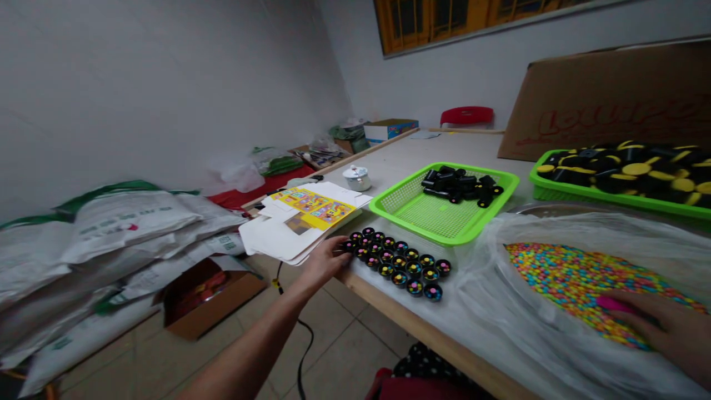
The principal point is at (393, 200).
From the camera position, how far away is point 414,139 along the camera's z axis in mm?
1052

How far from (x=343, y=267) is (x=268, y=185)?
5.042 ft

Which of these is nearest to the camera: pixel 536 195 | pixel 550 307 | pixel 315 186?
pixel 550 307

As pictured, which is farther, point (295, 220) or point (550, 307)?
point (295, 220)

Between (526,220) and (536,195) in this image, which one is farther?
(536,195)

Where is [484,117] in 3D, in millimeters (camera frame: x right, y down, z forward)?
(763, -918, 1489)

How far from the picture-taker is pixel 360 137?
189.5 centimetres

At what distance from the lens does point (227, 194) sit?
4.478ft

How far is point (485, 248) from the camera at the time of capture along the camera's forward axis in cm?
29.7

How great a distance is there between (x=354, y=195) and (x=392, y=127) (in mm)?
1384

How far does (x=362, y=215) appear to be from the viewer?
52.9cm

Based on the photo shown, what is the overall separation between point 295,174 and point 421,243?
151.4 centimetres

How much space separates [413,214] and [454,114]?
154.1 cm

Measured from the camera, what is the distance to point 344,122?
1.982 m

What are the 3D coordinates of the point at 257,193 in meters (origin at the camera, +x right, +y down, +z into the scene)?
(-1.134, -0.075, 1.490)

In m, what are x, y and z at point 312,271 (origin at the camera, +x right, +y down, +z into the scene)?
(-0.138, 0.163, 0.306)

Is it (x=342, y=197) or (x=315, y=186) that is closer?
(x=342, y=197)

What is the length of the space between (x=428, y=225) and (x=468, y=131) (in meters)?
1.017

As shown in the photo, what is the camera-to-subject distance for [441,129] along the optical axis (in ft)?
3.974

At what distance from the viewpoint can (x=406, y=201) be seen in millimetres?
539

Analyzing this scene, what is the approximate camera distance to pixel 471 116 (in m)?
1.511

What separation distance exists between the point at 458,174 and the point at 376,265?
39.5cm

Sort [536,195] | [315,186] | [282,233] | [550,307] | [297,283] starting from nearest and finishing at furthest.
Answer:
[550,307]
[297,283]
[282,233]
[536,195]
[315,186]
